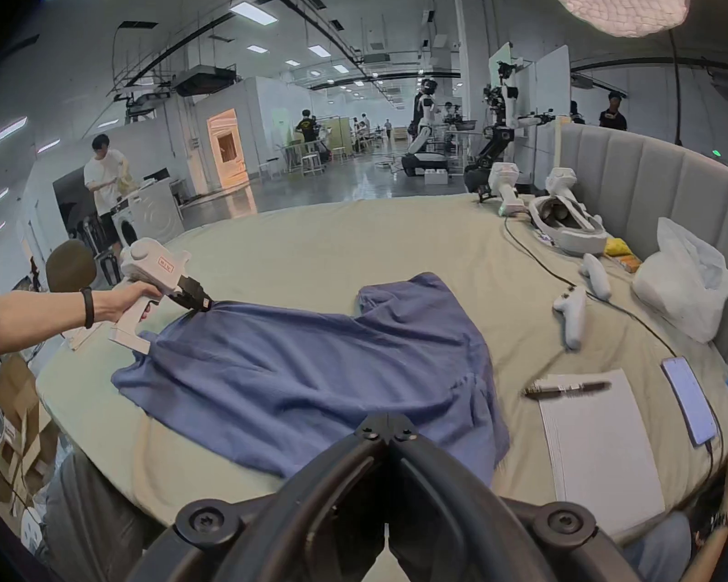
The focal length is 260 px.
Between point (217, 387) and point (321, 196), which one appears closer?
point (217, 387)

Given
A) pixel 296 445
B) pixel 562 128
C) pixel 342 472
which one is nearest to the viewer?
pixel 342 472

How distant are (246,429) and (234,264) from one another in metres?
0.54

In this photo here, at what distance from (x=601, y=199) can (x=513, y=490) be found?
0.91m

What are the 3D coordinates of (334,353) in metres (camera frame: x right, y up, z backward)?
(-0.044, -0.089, -0.367)

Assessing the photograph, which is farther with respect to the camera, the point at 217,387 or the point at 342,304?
the point at 342,304

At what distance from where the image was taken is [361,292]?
0.48m

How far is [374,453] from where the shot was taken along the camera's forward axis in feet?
0.26

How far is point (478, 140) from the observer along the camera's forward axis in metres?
3.62

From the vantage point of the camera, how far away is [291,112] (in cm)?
610.2

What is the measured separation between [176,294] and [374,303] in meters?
0.40

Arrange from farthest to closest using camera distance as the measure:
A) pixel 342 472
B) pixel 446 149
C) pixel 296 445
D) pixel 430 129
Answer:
1. pixel 446 149
2. pixel 430 129
3. pixel 296 445
4. pixel 342 472

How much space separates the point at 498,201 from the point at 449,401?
2.972 ft

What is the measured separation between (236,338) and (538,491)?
480mm

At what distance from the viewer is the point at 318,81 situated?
5.62 metres

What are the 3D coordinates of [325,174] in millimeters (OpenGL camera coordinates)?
(-840, 2436, -5067)

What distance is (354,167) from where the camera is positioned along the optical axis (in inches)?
205.42

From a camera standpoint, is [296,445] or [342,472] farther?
[296,445]

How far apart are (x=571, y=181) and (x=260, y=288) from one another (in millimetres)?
1034

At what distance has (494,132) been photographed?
207.1 cm

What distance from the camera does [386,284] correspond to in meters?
0.49

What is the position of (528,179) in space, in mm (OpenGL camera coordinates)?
(1687, 1202, -2187)

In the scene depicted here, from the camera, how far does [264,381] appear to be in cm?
32.2
